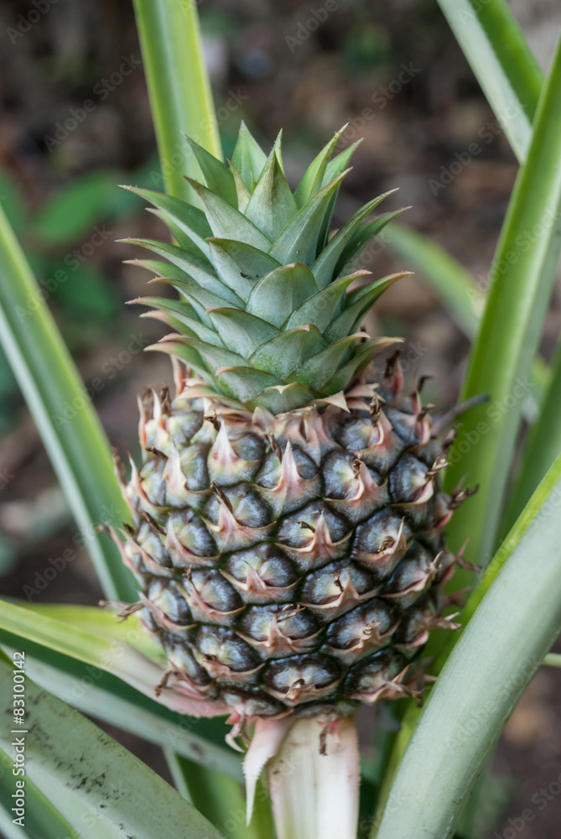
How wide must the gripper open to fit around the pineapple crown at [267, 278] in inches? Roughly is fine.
4
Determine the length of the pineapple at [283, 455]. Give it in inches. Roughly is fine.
8
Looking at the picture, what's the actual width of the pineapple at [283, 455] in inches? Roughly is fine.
4
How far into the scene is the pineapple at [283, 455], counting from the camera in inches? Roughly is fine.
12
